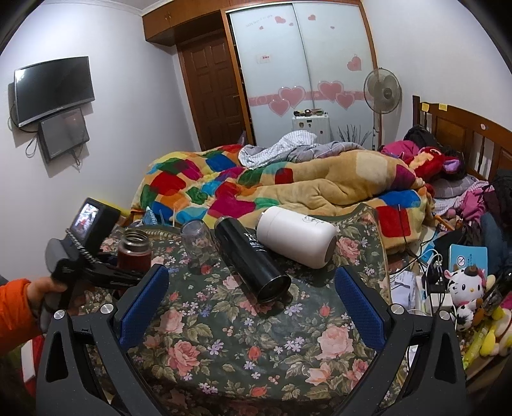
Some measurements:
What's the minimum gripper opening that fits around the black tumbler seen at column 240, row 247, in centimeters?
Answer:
~6.0cm
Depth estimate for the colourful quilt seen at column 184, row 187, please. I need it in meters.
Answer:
~0.866m
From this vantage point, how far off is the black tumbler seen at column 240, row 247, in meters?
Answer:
~0.333m
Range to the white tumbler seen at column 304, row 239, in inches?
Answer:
~11.9in
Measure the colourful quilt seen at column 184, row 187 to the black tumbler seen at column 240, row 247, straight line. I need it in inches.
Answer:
~24.7in
